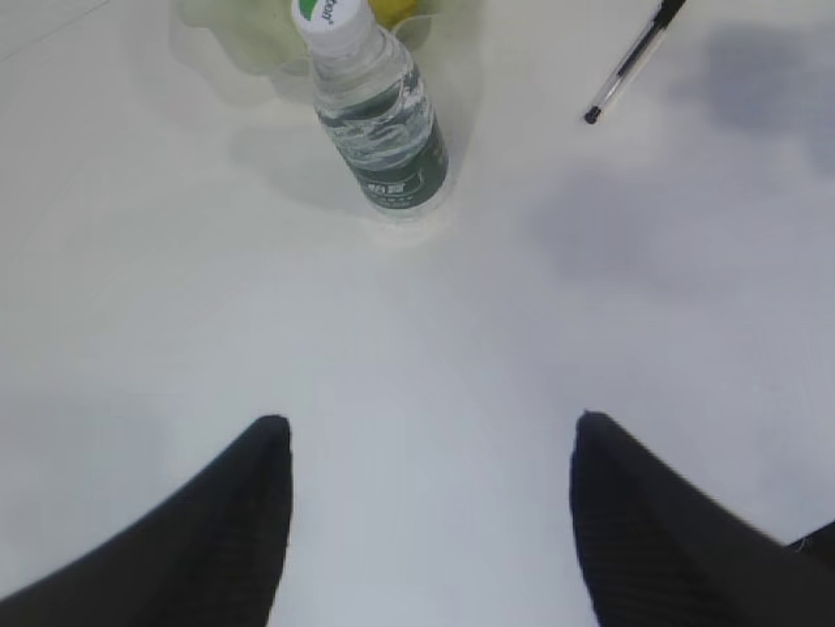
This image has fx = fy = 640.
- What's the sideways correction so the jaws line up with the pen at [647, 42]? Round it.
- From here, 15 cm right.
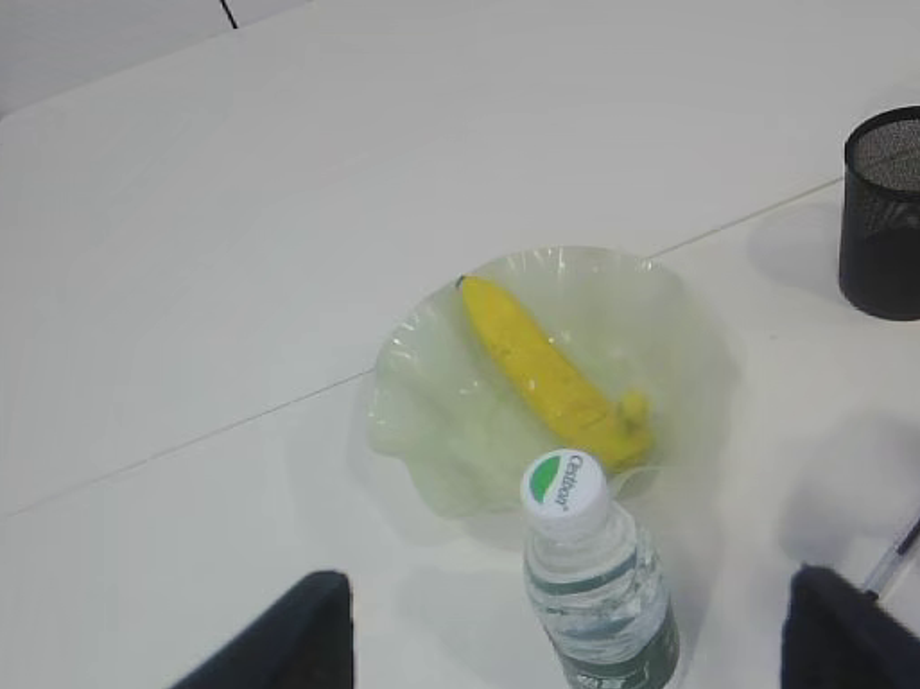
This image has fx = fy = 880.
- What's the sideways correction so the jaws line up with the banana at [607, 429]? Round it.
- From here, 3 cm right.
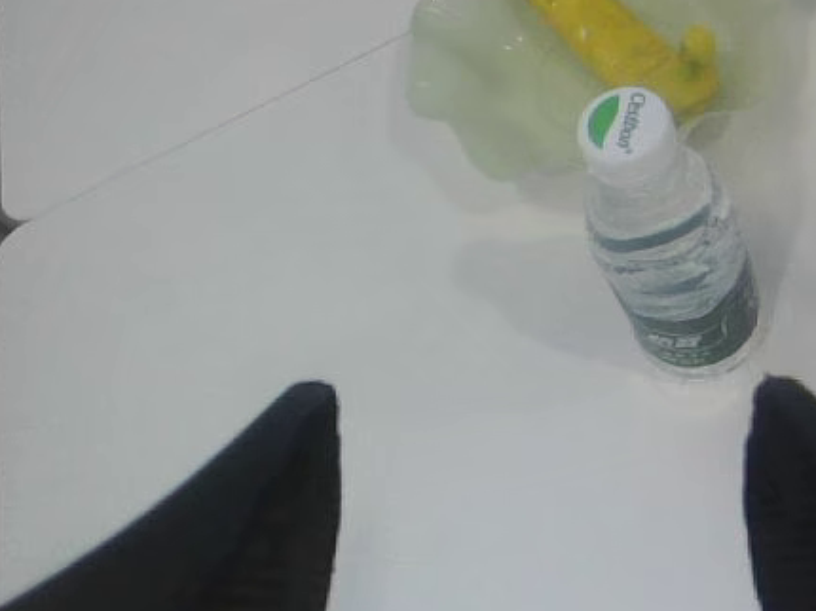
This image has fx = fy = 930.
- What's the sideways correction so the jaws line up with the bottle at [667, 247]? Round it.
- From here, 5 cm right.
